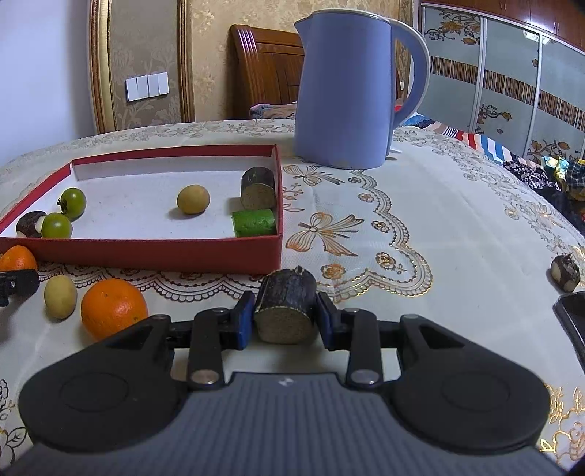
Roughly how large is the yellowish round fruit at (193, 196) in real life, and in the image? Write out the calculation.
Actual span ≈ 2.8 cm
Edges: (193, 184), (193, 215)
Span in pixels = 215 - 184 = 31 px
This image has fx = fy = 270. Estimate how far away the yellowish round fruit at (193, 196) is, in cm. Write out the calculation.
Depth = focal length · actual span / span in pixels = 270 · 2.8 / 31 = 24.4 cm
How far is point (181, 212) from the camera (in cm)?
25.6
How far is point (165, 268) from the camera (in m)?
0.186
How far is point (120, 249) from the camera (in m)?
0.169
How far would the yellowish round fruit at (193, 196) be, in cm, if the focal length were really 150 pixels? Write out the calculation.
Depth = focal length · actual span / span in pixels = 150 · 2.8 / 31 = 13.5 cm
